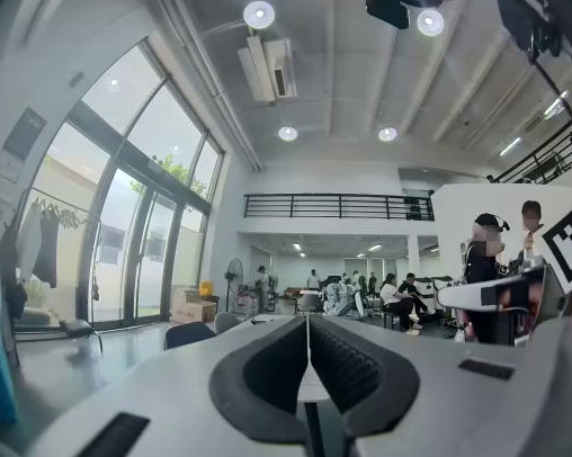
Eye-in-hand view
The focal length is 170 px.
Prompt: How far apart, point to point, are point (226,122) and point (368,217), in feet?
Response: Roughly 15.0 feet in a straight line.

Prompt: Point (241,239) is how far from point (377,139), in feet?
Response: Close to 18.6 feet.

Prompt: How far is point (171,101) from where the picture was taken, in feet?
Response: It's roughly 8.4 feet from the lens.

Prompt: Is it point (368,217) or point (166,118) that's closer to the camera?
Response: Point (166,118), by the look of it.

